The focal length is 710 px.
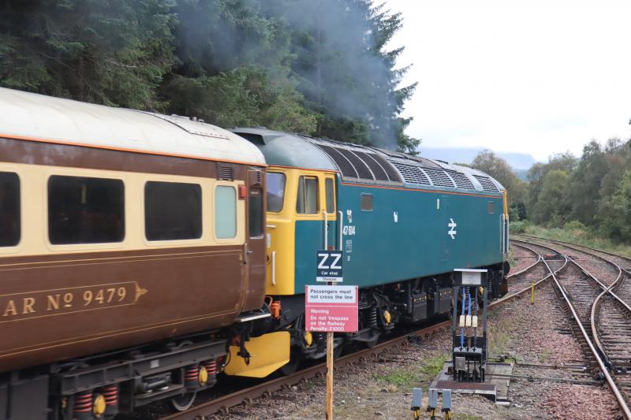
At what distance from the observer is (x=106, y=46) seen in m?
10.6

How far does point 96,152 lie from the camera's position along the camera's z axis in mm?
6266

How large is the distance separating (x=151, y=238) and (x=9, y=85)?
4190mm

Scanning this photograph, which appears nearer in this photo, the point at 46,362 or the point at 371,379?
the point at 46,362

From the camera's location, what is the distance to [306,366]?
11281 millimetres

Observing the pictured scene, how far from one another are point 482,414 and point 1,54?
7644mm

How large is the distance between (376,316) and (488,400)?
3271mm

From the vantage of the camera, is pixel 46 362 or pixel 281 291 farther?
pixel 281 291

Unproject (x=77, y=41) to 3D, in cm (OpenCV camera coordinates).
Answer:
(-347, -247, 1033)

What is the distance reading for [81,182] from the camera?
610 centimetres

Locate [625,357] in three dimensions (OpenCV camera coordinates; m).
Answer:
(5.42, 2.58, 12.34)

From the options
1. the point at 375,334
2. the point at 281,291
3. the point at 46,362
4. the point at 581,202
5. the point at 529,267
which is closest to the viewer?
the point at 46,362

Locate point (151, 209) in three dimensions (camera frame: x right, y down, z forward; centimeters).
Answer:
(-159, -1, 682)

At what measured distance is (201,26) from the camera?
12805 mm

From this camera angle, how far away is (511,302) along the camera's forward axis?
65.5ft

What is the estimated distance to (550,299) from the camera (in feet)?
68.1

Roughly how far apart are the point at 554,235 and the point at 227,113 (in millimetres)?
55316

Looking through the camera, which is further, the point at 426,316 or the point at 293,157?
the point at 426,316

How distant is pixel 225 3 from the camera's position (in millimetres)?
12703

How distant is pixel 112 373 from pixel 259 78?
10610mm

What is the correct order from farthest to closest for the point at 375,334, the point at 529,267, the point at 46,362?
1. the point at 529,267
2. the point at 375,334
3. the point at 46,362

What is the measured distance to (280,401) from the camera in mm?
9086

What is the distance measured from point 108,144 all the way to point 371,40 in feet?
70.6
